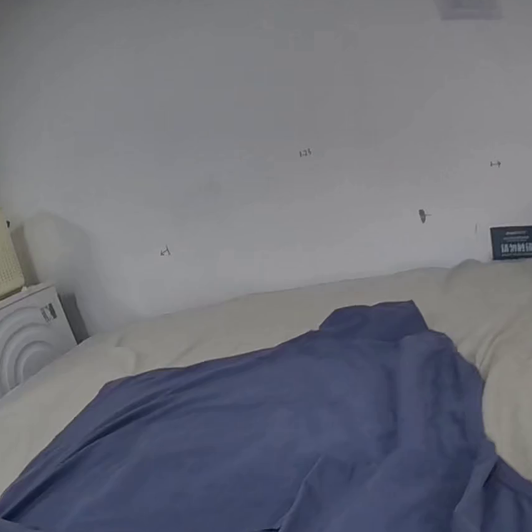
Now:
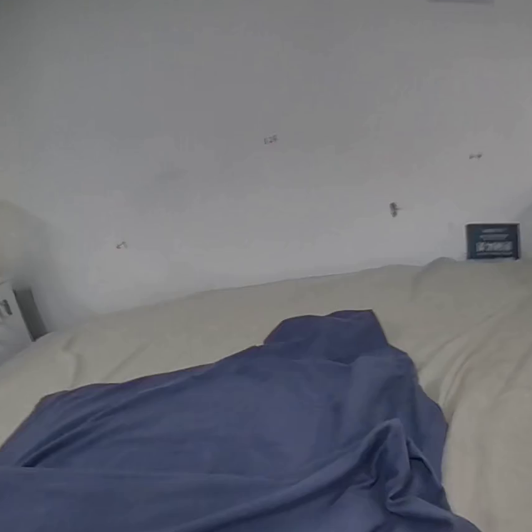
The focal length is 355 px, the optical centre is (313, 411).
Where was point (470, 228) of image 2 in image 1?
[494, 231]
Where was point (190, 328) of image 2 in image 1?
[241, 323]
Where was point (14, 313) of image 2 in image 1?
[59, 317]
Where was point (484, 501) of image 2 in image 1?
[518, 436]
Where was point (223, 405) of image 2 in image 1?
[290, 377]
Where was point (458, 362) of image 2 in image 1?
[489, 339]
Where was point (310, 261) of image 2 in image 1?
[345, 265]
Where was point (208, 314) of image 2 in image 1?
[256, 312]
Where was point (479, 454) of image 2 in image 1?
[511, 402]
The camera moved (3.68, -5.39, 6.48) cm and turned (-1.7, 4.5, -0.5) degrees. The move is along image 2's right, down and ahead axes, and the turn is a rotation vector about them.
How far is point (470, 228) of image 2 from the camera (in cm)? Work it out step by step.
Same point in image 1: (494, 231)
Lens distortion: too large to triangulate
Estimated depth ~ 94.0 cm
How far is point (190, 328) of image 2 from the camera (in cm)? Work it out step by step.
Same point in image 1: (241, 323)
Lens distortion: too large to triangulate
Estimated depth ~ 74.3 cm
